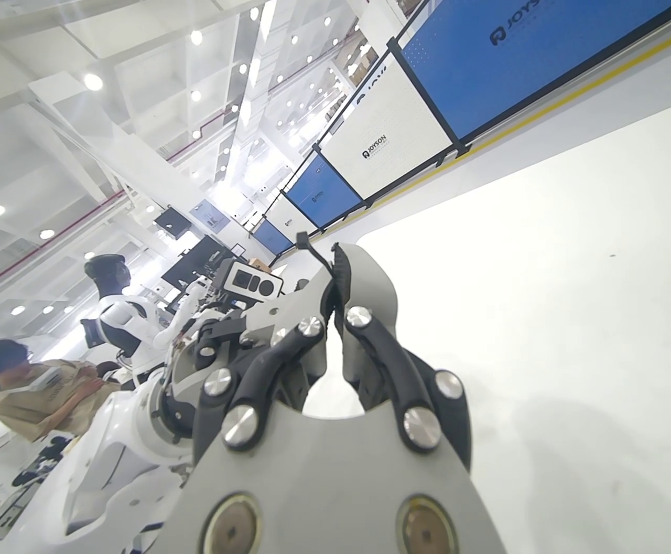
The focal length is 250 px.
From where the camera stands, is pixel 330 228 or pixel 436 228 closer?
pixel 436 228

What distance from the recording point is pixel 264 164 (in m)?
6.05

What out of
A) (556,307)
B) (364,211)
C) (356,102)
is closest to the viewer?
(556,307)

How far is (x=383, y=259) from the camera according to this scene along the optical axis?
1.738ft

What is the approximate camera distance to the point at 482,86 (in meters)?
1.83

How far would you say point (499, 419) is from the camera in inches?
7.55

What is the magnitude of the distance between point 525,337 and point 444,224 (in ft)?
0.88

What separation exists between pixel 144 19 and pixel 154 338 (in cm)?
557.6

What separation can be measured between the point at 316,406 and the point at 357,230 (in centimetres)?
259.0

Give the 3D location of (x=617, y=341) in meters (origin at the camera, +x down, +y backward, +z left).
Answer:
(0.057, -0.175, -0.204)

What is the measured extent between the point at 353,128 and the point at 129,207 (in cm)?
561.3

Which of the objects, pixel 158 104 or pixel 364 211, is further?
pixel 158 104

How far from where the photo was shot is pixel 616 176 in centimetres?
26.3

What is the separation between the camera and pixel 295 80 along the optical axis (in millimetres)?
5770

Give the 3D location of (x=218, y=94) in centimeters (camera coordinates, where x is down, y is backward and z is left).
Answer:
(-389.8, -538.0, 281.7)

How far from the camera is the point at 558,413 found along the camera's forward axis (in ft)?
0.56

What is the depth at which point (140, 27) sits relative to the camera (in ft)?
12.57

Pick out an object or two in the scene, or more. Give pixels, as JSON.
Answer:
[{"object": "black zip tie", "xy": [303, 241]}]
